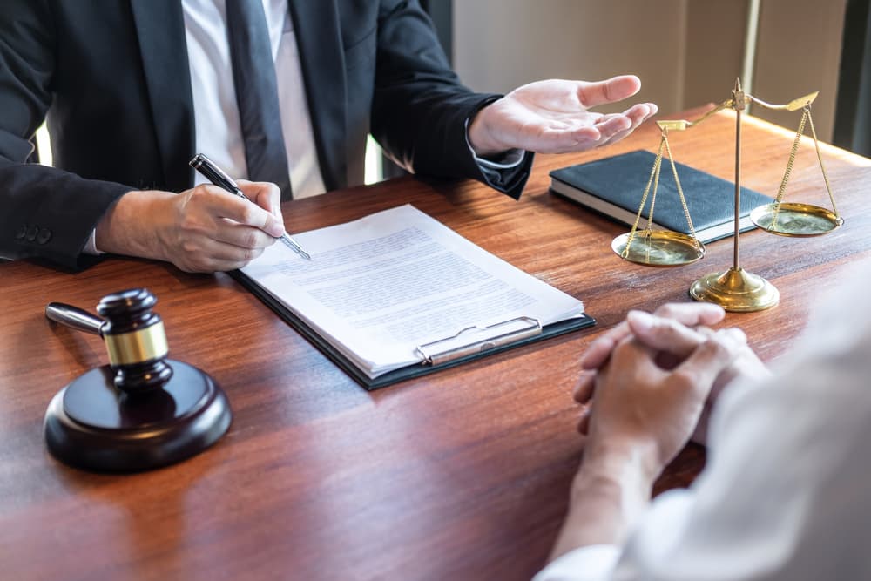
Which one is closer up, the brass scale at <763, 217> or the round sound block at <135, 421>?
the round sound block

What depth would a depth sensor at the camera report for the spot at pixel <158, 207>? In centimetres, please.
roughly 150cm

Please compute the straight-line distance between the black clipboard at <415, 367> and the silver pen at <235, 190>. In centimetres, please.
roughly 32cm

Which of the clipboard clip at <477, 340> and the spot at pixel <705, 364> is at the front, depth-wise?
the spot at pixel <705, 364>

